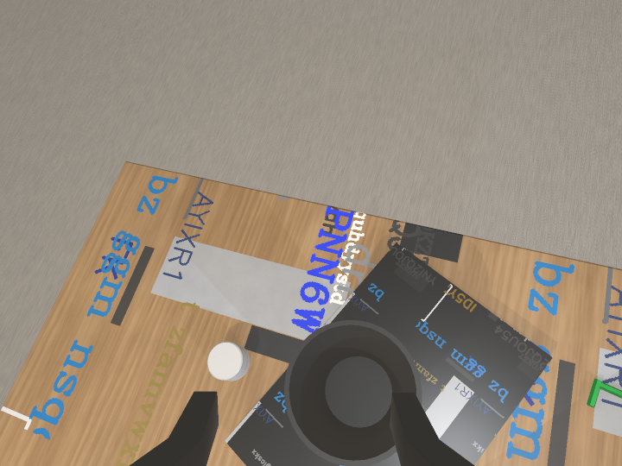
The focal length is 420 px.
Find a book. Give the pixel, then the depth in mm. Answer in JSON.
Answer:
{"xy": [446, 353], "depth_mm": 315}

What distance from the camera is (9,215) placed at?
1.54 meters

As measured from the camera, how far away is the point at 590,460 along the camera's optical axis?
288mm

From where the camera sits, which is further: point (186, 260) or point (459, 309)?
point (186, 260)

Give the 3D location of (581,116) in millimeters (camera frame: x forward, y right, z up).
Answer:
(1325, 850, 365)

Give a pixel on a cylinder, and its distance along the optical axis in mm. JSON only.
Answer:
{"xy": [228, 361], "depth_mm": 330}

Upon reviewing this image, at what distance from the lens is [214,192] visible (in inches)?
16.27

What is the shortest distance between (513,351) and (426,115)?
1232mm

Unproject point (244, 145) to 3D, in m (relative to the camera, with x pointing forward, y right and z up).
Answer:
(1.488, -0.233, 0.309)

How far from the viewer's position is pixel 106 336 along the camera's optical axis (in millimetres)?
377

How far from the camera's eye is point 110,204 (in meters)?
0.43

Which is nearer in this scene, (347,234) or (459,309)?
(459,309)

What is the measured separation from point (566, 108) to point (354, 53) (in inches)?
29.02

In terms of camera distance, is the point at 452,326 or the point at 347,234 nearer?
the point at 452,326

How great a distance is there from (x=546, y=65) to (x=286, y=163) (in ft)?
3.05

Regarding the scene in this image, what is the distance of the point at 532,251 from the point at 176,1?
194.1 cm

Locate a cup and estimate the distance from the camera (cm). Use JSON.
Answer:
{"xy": [348, 391], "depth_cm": 31.2}

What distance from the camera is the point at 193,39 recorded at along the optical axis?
1718mm

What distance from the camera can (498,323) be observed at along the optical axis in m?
0.32

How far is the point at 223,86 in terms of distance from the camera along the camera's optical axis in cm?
160.1
